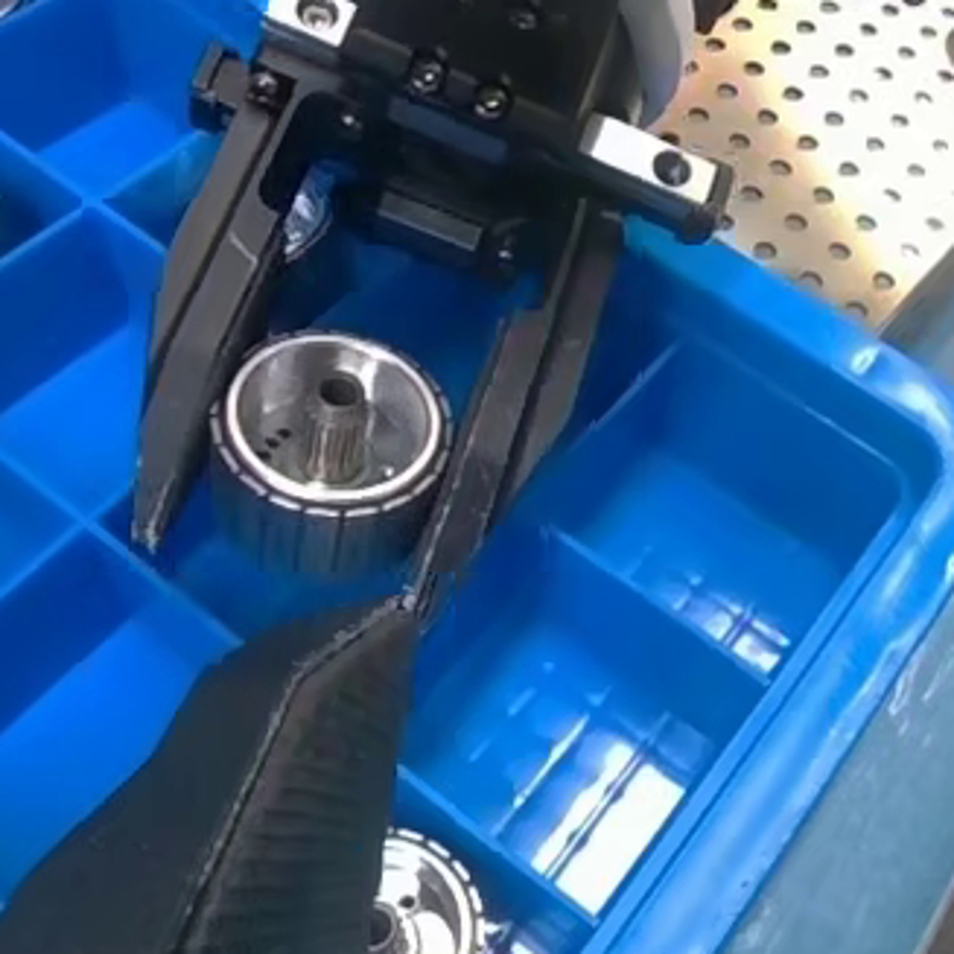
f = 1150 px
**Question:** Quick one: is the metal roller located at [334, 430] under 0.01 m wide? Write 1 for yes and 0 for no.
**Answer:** 0

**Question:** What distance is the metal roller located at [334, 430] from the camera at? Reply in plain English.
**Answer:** The metal roller located at [334, 430] sits 17.2 cm from the camera.

